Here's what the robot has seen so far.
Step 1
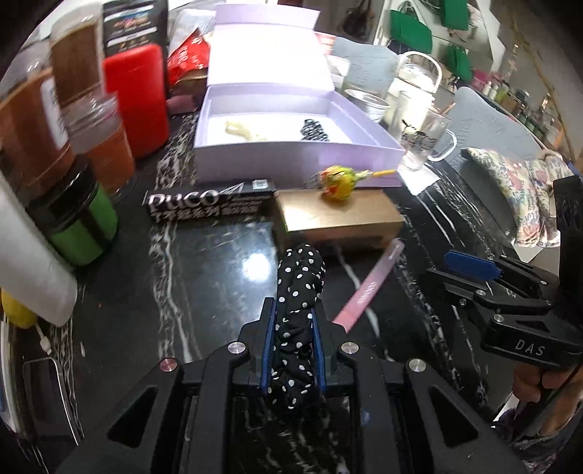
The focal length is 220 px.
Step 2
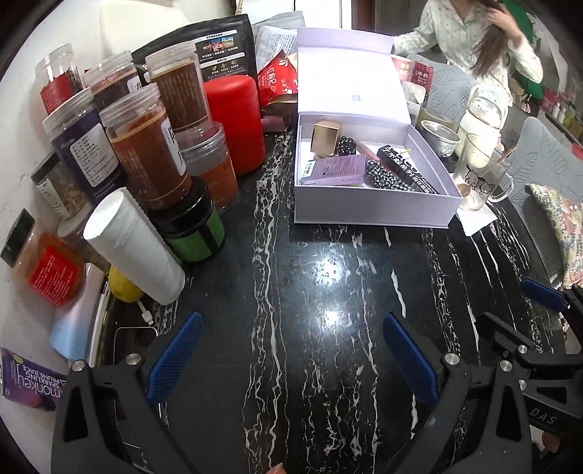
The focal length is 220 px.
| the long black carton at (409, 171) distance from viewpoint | 28.5 centimetres |
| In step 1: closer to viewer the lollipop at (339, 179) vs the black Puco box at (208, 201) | the lollipop |
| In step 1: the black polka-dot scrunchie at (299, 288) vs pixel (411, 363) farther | the black polka-dot scrunchie at (299, 288) |
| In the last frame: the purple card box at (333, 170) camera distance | 28.3 centimetres |
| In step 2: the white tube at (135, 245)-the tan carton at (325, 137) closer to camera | the white tube |
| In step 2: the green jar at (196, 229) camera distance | 21.4 centimetres |
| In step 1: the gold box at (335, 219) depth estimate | 15.7 centimetres |
